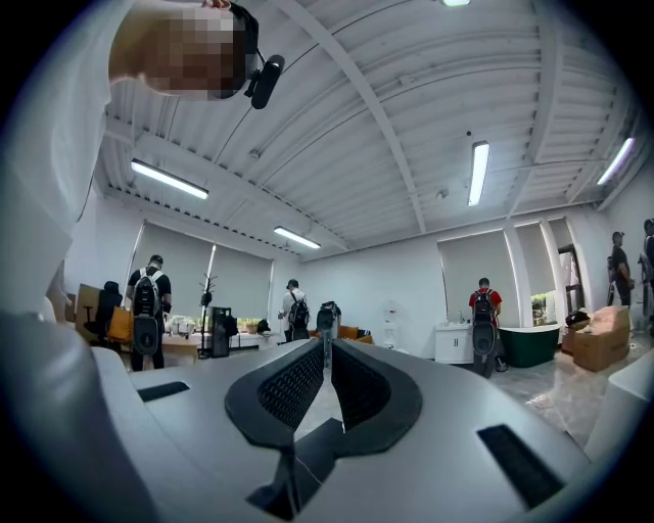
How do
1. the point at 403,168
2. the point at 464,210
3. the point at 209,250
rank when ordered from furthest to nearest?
1. the point at 209,250
2. the point at 464,210
3. the point at 403,168

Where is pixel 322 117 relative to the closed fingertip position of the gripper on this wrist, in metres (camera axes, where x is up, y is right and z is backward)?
(1.379, -0.054, -1.039)

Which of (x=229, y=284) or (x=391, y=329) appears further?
(x=229, y=284)

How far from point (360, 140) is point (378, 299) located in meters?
2.969

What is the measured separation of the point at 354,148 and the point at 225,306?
394.3 cm

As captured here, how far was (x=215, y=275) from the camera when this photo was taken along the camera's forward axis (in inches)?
120.66

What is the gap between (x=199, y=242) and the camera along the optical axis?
2874 millimetres

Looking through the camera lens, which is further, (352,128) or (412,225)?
(412,225)

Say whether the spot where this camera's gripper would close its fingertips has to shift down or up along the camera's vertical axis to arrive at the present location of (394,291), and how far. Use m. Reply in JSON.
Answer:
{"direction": "down", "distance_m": 0.642}

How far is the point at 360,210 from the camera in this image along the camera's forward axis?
2614 millimetres

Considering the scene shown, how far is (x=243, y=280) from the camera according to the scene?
3.556 meters

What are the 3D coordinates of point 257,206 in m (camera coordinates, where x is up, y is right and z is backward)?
(0.925, -1.268, -2.499)

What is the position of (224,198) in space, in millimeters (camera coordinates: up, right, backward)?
(1024, -1766, -2214)

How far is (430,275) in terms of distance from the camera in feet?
9.153

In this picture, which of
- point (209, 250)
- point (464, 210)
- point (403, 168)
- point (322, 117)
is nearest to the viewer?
point (322, 117)

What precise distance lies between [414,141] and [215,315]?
3977mm

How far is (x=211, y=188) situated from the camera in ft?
6.370

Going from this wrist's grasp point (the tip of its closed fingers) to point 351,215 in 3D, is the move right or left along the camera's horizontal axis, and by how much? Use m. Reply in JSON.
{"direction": "right", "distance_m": 0.411}

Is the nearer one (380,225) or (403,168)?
(403,168)

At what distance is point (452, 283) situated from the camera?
99.98 inches

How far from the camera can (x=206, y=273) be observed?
293.7 cm

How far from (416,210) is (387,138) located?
1.432 metres

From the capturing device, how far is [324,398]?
1.550 metres

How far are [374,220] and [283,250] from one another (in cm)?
273.6

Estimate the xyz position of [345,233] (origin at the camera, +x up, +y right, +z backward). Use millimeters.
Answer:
(589, 386, -3462)

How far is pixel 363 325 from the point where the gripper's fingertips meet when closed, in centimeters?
361.4

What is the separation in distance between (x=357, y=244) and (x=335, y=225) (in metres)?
0.907
